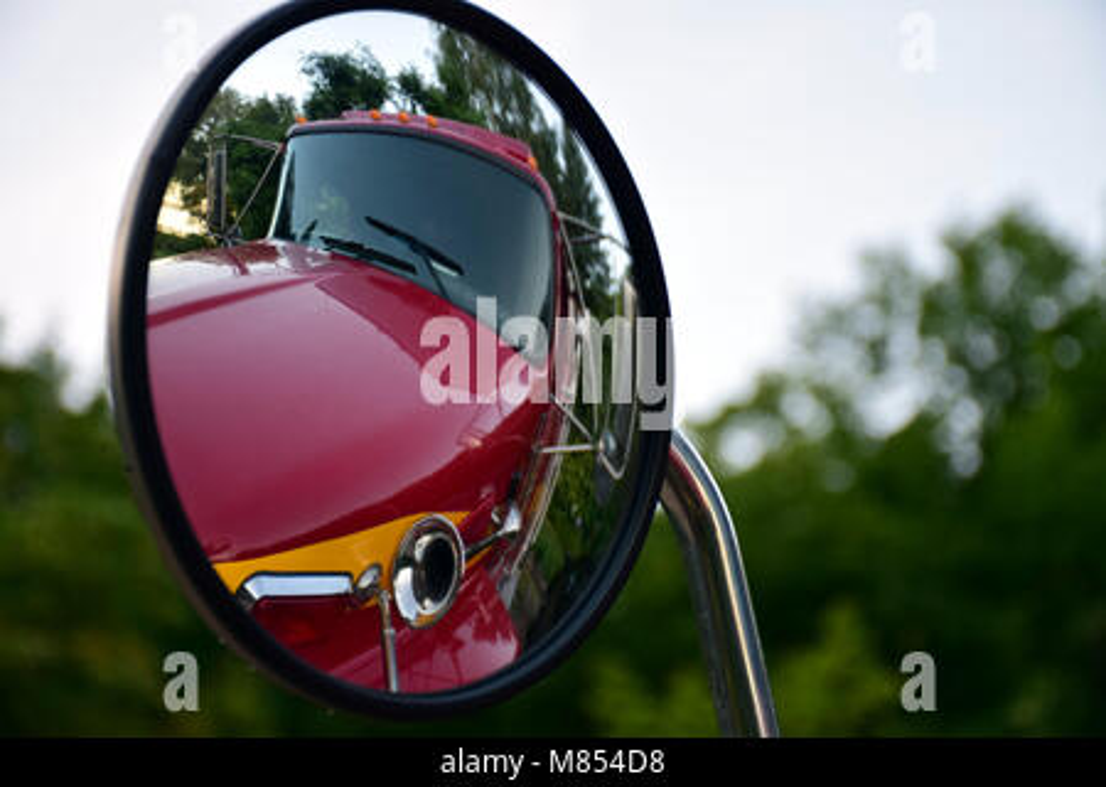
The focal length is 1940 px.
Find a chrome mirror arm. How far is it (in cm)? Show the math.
Pixel: (718, 593)
Edge pixels: (677, 431), (755, 736)
Apparent size = sqrt((755 - 677)^2 + (736 - 431)^2) = 315 px
Real size ≈ 9.7 cm
Depth = focal length * real size / apparent size = 1940 * 9.7 / 315 = 59.7 cm
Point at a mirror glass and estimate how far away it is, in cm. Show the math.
Pixel: (394, 352)
Edge pixels: (355, 13), (433, 687)
Apparent size = sqrt((433 - 355)^2 + (687 - 13)^2) = 678 px
Real size ≈ 19.8 cm
Depth = focal length * real size / apparent size = 1940 * 19.8 / 678 = 56.7 cm
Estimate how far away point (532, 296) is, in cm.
59.2
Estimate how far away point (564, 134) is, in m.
0.601
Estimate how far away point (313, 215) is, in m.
0.579
